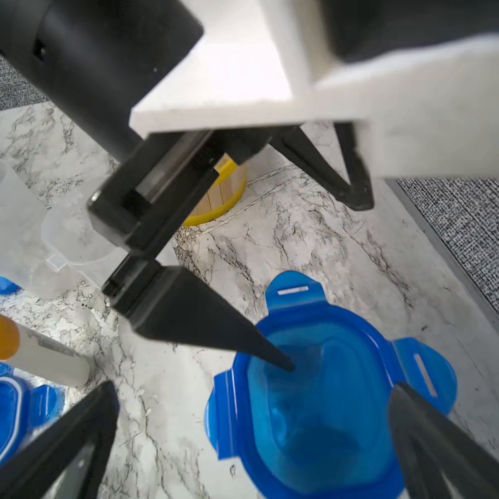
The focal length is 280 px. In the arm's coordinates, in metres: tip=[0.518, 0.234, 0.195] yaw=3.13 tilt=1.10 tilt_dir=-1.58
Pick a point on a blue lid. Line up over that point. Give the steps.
Blue lid: at (302, 423)
Spot straight below the gripper: (256, 415)
Error right in the picture ≈ 0.021 m
Error up in the picture ≈ -0.003 m
Picture right, in the arm's axes = (cos(yaw), sin(yaw)) = (cos(3.13), sin(3.13)) = (-1.000, 0.012)
Picture up, in the arm's axes = (-sin(yaw), cos(yaw)) = (-0.012, -1.000)
Move = error right × picture right + error up × picture up = 0.021 × (-1.000, 0.012) + (-0.003) × (-0.012, -1.000) = (-0.021, 0.003) m
Target = tip + move = (0.518, 0.234) + (-0.021, 0.003) = (0.497, 0.237) m
Distance to move = √((-0.021)² + 0.003²) = 0.021 m
Lined up already (within 0.02 m)? 0.021 ≥ 0.02, so no
